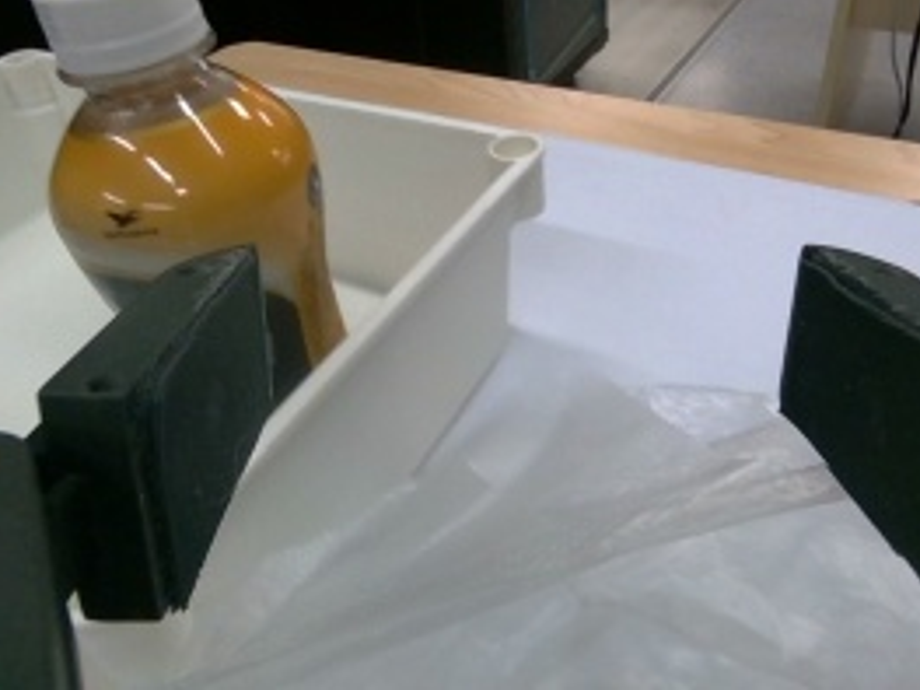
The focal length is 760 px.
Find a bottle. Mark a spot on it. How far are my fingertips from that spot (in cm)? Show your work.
Where the fingertips would meet: pixel (544, 313), depth ≈ 11.2 cm
Bottle: pixel (173, 180), depth ≈ 15.5 cm
Forward = object depth - fingertip depth = 15.5 - 11.2 = 4.3 cm
Right of the fingertips ≈ -7.2 cm
Down from the fingertips ≈ -2.5 cm
Distance = √(forward² + right² + down²) = √(4.3² + (-7.2)² + (-2.5)²) = 8.8 cm
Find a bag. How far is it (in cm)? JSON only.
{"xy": [655, 548], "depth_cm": 21.9}
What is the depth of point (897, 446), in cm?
8.0
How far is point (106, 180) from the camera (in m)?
0.155
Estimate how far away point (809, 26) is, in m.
2.244
